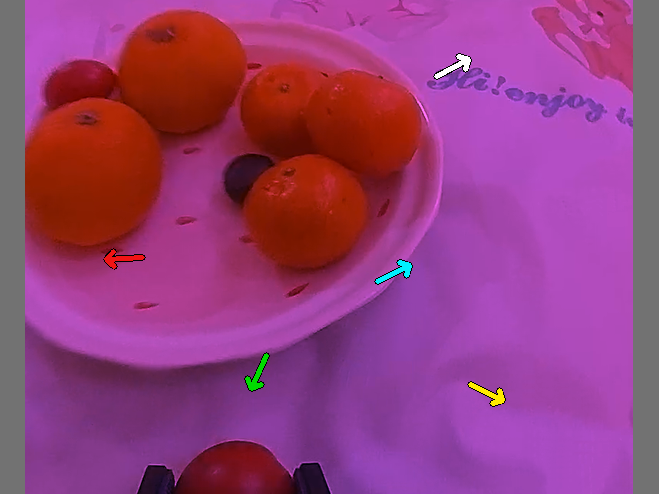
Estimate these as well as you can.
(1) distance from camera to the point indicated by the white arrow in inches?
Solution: About 9.5 inches
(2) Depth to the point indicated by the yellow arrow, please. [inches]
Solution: About 5.9 inches
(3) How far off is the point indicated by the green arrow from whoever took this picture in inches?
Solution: About 6.1 inches
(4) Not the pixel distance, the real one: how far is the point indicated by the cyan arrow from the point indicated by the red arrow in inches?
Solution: About 4.9 inches
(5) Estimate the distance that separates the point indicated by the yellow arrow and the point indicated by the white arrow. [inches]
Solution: About 7.1 inches
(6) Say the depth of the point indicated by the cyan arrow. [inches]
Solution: About 7.0 inches
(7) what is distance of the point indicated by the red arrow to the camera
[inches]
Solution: About 7.3 inches
